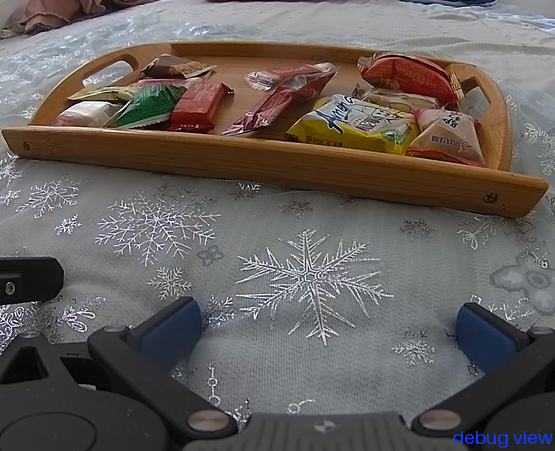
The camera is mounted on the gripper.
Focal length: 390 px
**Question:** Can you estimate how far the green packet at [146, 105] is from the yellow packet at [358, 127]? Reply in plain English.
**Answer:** About 13.9 cm, straight-line.

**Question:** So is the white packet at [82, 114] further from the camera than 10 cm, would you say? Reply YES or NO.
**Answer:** YES.

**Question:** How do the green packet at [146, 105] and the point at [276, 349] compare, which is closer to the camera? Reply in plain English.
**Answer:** That would be the point at [276, 349].

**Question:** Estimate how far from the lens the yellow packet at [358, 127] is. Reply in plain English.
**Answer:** Approximately 22.5 cm.

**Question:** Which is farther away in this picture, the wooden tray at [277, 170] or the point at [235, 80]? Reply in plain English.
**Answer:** The more distant is the point at [235, 80].

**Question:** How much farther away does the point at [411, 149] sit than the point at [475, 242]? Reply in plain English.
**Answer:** My estimate is 3.2 cm.

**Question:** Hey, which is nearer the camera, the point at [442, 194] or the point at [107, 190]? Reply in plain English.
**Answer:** Should be the point at [442, 194].

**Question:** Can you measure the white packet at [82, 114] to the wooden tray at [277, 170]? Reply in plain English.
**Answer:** About 16.0 cm.

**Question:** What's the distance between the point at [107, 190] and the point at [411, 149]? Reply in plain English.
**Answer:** Around 17.7 cm, point to point.

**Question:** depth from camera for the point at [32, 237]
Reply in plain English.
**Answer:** About 18.8 cm.

